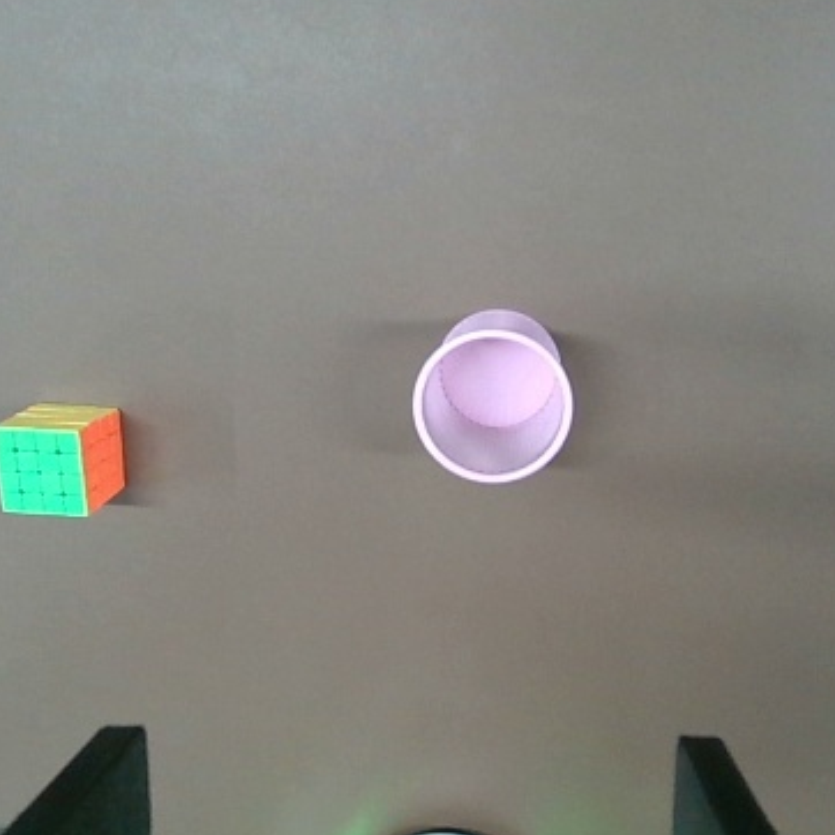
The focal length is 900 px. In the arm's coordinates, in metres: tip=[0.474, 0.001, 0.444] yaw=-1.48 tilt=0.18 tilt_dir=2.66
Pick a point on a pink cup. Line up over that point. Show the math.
Pink cup: pixel (494, 397)
Going straight down, the gripper lands at: (515, 391)
Error right in the image ≈ -0.014 m
Error up in the image ≈ -0.004 m
Image right, in the arm's axes = (cos(yaw), sin(yaw)) = (cos(-1.48), sin(-1.48)) = (0.091, -0.996)
Image up, in the arm's axes = (-sin(yaw), cos(yaw)) = (0.996, 0.091)
Move = error right * image right + error up * image up = -0.014 * (0.091, -0.996) + (-0.004) * (0.996, 0.091) = (-0.005, 0.014) m
Goal = tip + move = (0.474, 0.001) + (-0.005, 0.014) = (0.469, 0.015) m
Distance to move = sqrt((-0.005)^2 + 0.014^2) = 0.015 m
Lined up before the move (within 0.02 m)? 0.015 < 0.02, so yes
